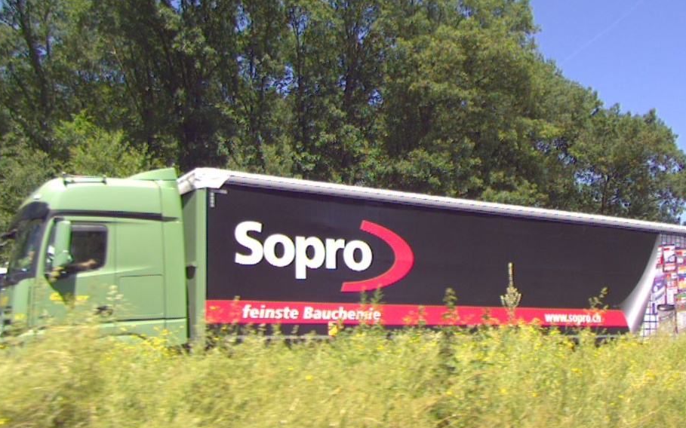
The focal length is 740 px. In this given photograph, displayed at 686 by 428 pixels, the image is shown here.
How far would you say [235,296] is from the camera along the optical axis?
40.6ft

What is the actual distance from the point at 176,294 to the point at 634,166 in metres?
62.3

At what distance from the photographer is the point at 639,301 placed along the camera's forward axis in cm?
1780

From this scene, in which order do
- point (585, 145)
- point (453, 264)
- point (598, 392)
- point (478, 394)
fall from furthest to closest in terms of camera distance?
1. point (585, 145)
2. point (453, 264)
3. point (598, 392)
4. point (478, 394)

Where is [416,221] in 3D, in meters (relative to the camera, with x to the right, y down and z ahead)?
(1.44, 0.17, 14.67)

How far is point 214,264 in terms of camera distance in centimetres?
1226

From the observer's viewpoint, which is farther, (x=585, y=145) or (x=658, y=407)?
(x=585, y=145)

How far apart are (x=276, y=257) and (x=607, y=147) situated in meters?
56.2

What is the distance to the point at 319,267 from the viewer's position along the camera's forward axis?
13289mm

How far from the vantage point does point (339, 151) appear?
2180 inches

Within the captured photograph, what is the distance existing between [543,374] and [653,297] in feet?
50.3

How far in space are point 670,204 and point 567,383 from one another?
211 ft

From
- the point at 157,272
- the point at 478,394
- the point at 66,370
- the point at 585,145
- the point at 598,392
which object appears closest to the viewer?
the point at 66,370

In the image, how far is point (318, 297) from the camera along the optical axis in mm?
13154

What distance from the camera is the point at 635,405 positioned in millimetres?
3830

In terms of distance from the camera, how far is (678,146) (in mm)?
62673

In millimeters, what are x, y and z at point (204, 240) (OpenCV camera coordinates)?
(-2286, 437, 12237)

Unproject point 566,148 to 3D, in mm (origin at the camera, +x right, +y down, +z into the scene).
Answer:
(20619, -5684, 69998)

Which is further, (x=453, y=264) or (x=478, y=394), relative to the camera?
(x=453, y=264)

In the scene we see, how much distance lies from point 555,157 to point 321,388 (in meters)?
64.0

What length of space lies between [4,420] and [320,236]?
10.3 meters

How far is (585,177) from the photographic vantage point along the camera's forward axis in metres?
64.1

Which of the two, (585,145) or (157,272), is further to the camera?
(585,145)
